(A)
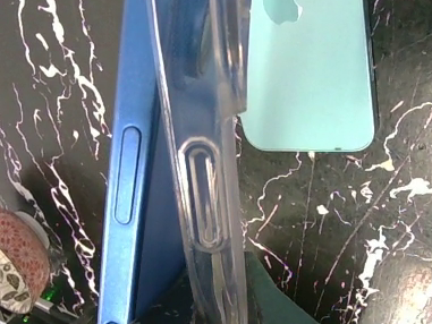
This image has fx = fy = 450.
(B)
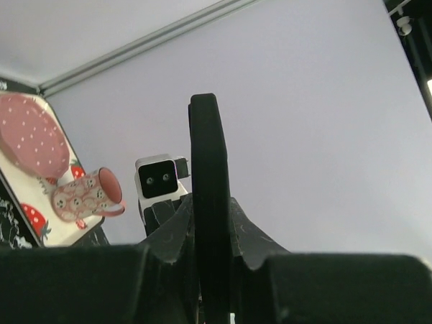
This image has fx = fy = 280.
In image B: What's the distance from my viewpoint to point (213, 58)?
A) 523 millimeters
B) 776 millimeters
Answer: B)
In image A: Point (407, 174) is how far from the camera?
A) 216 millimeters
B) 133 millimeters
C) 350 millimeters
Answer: A)
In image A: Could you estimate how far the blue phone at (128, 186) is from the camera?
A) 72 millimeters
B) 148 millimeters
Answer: A)
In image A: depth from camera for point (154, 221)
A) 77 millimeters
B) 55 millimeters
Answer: A)
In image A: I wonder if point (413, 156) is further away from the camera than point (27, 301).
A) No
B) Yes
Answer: A)
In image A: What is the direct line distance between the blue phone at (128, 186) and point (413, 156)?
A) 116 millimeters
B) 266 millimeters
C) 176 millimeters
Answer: C)
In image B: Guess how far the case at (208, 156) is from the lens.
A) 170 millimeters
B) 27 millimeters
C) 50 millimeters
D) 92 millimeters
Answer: D)
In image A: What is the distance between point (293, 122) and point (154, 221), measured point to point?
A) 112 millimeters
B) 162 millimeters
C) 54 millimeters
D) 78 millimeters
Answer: B)
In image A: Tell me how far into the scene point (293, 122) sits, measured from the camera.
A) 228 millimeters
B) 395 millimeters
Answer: A)
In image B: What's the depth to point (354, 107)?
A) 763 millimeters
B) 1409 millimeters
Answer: A)
